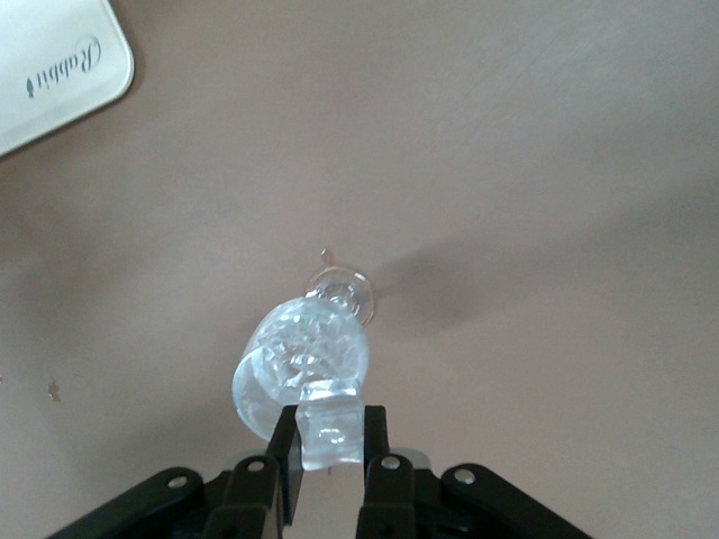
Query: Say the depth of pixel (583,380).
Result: 420 mm, roughly.
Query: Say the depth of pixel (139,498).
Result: 102 mm, roughly.
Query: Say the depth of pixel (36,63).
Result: 404 mm, roughly.
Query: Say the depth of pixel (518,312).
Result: 412 mm, roughly.
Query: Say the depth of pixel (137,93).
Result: 404 mm, roughly.
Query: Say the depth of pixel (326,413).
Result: 143 mm, roughly.
